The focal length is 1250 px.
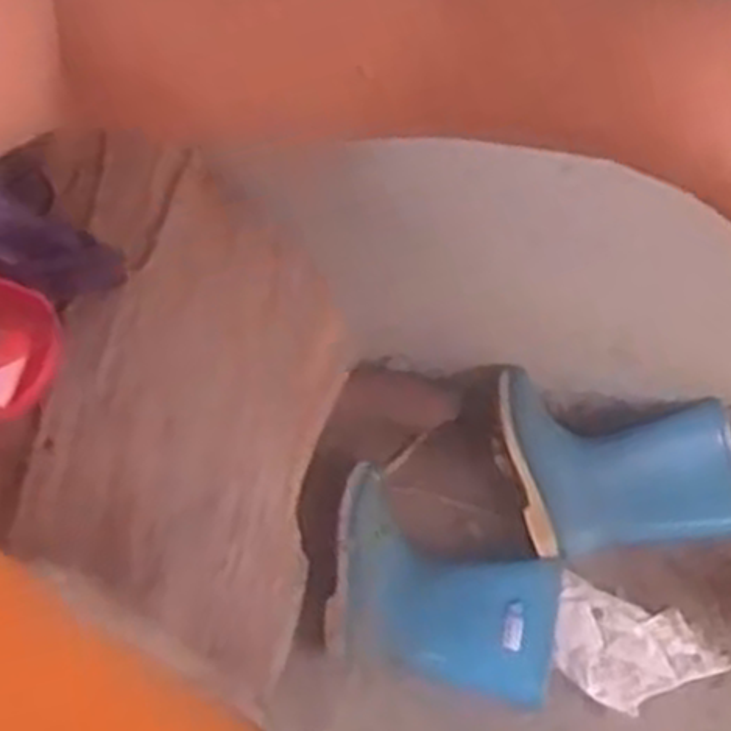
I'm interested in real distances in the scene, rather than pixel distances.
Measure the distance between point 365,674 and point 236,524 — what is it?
1.377ft

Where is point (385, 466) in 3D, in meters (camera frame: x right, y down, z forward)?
(0.024, 0.115, 1.439)

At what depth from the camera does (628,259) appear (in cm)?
125.2

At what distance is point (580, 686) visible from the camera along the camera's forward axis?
1326 mm

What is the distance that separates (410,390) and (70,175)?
60.4 cm

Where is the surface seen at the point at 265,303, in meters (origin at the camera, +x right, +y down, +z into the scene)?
(-0.080, -0.051, 1.012)

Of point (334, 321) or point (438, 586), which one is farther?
point (438, 586)

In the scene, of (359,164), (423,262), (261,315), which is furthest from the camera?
(423,262)

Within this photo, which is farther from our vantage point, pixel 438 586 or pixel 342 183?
pixel 438 586

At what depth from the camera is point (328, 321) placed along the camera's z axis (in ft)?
3.588

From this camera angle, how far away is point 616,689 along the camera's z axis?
1322 mm

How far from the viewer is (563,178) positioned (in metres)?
1.155

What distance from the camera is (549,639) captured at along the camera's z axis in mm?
1322

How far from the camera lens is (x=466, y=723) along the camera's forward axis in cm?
132.6

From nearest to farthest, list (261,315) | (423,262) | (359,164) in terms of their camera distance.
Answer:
1. (261,315)
2. (359,164)
3. (423,262)

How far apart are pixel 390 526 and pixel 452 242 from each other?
325 mm

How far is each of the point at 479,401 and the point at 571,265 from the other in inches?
9.57

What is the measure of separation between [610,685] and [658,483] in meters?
0.216

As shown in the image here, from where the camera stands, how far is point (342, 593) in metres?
1.334

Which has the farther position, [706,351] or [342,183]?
[706,351]

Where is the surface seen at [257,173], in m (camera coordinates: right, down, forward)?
(-0.101, -0.180, 1.169)

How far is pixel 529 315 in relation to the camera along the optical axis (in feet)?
4.391

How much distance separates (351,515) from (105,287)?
525 millimetres
